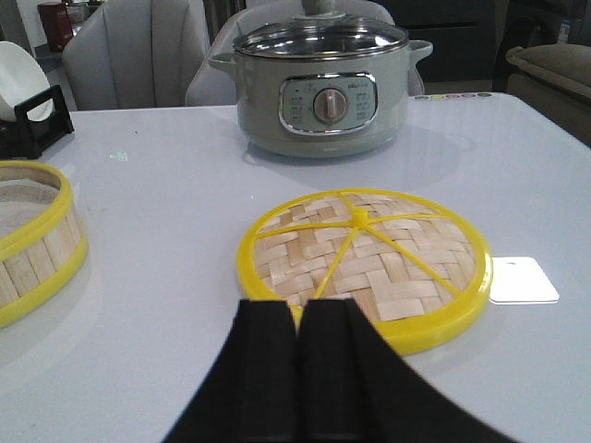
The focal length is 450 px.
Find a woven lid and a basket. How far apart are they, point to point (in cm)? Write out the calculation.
Woven lid: at (365, 262), depth: about 35.7 cm
Basket: at (32, 240), depth: about 37.1 cm
Gap across the image: about 26.7 cm
Depth gap = 37.1 - 35.7 = 1.4 cm
Total distance = sqrt(gap across the image^2 + depth gap^2) = sqrt(26.7^2 + 1.4^2) = 26.7 cm
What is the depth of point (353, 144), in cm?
57.9
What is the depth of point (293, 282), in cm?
35.4
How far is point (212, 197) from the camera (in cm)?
54.2
